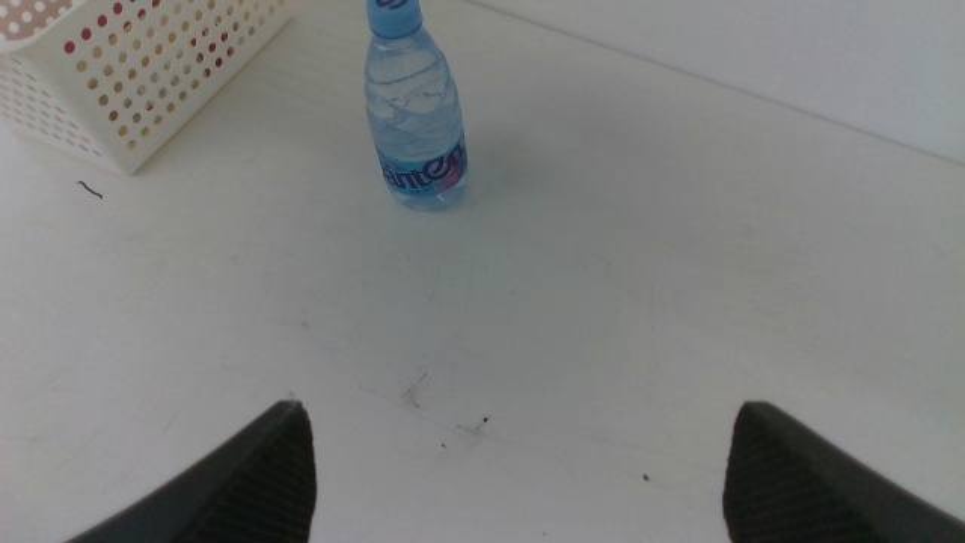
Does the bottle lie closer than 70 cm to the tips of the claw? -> Yes
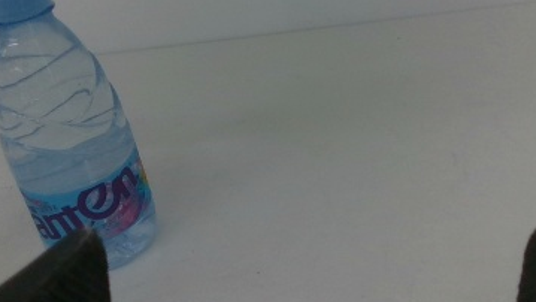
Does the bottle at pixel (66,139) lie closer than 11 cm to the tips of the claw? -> No
